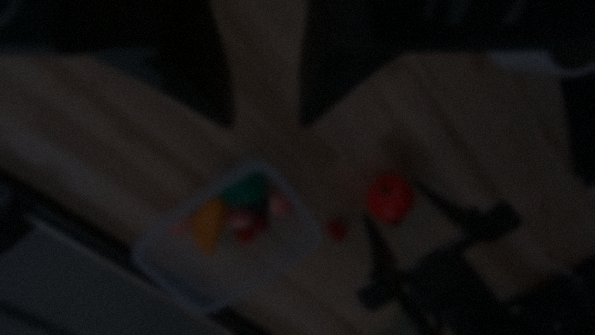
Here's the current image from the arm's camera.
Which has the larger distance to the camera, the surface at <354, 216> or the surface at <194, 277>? surface at <354, 216>
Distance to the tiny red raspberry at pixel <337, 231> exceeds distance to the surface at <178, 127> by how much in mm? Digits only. 63
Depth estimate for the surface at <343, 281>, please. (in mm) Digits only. 466
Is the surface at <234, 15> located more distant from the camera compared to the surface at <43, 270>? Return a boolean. false
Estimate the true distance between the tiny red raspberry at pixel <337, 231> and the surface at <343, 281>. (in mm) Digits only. 110
